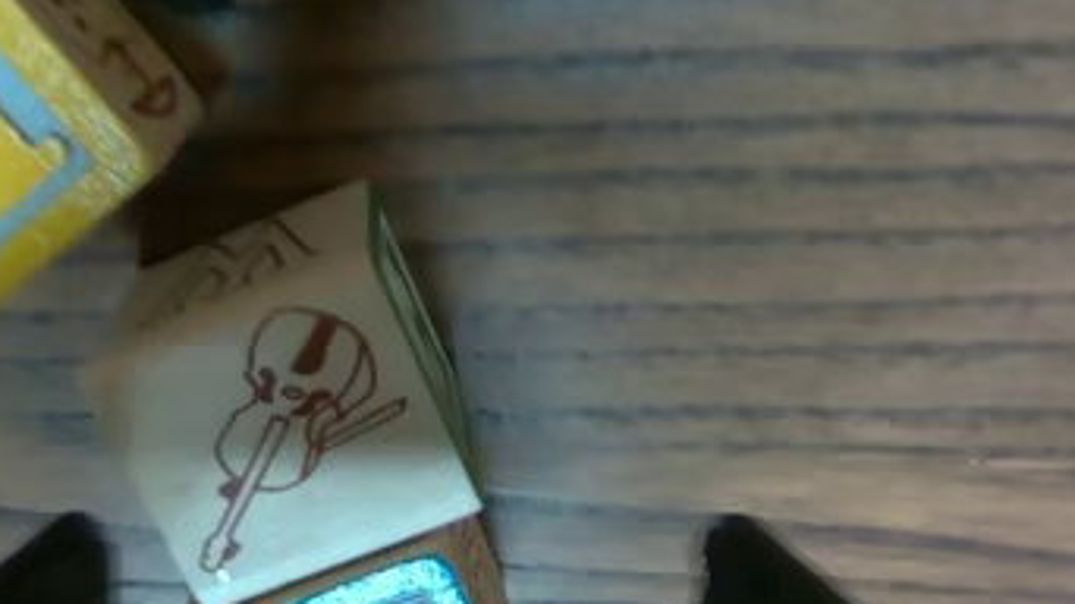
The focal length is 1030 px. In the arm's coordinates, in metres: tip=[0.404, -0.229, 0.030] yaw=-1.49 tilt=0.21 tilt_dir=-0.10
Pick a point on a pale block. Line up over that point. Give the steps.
Pale block: pixel (271, 382)
Spot straight below the gripper: (380, 543)
Error right in the image: about -0.010 m
Error up in the image: about 0.017 m
Image right, in the arm's axes = (cos(yaw), sin(yaw)) = (cos(-1.49), sin(-1.49)) = (0.081, -0.997)
Image up, in the arm's axes = (-sin(yaw), cos(yaw)) = (0.997, 0.081)
Move = error right * image right + error up * image up = -0.010 * (0.081, -0.997) + 0.017 * (0.997, 0.081) = (0.016, 0.011) m
Goal = tip + move = (0.404, -0.229) + (0.016, 0.011) = (0.420, -0.218) m
Length of the move = sqrt(0.016^2 + 0.011^2) = 0.019 m
Already lined up (within 0.02 m)? 0.019 < 0.02, so yes
